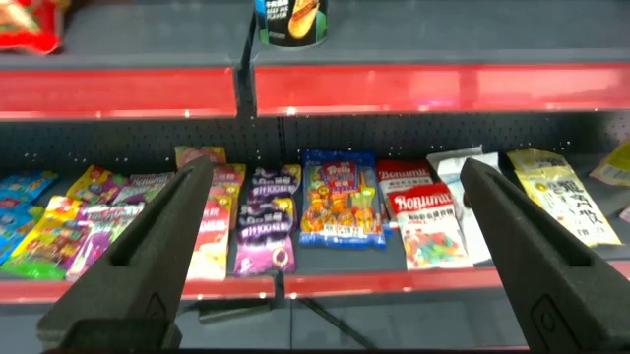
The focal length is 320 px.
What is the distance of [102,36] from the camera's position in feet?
0.976

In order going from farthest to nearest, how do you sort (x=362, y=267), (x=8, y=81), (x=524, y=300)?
(x=362, y=267) → (x=8, y=81) → (x=524, y=300)

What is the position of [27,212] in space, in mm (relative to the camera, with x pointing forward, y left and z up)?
(668, 607, -63)

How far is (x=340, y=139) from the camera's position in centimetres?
71.3

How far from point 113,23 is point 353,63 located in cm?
25.1

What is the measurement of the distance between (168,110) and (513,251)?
0.882ft

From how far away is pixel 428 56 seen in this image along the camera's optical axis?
0.264 metres

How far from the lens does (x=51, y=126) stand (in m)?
0.679

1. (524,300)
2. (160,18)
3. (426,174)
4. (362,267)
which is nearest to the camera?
(524,300)

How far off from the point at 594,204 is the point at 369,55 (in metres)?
0.649

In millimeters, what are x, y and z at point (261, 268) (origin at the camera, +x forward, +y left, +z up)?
(556, 93, -150)

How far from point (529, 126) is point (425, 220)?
0.359m

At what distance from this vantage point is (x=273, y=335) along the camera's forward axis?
834 mm

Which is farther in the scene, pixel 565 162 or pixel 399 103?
pixel 565 162

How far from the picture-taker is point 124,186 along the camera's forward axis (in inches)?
27.15

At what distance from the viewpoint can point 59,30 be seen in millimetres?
300

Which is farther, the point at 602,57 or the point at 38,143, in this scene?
the point at 38,143

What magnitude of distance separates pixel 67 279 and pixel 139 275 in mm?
668

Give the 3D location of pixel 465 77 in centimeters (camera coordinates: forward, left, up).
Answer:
(26.9, -12.7, 8.9)

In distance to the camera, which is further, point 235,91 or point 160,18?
point 160,18

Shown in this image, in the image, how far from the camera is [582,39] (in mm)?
292

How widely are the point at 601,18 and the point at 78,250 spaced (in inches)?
33.49

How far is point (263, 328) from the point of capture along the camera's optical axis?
842 mm
